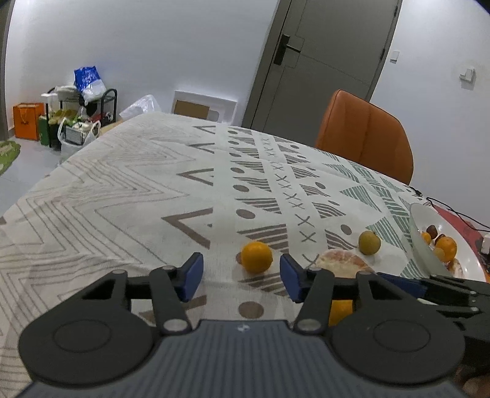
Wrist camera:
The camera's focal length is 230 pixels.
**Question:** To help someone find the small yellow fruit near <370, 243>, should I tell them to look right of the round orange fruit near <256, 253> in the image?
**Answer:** Yes

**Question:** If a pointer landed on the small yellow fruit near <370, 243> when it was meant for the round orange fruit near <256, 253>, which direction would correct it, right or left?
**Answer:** Left

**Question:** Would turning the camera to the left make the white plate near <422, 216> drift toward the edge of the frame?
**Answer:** Yes

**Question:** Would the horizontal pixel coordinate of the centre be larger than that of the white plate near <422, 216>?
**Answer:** No

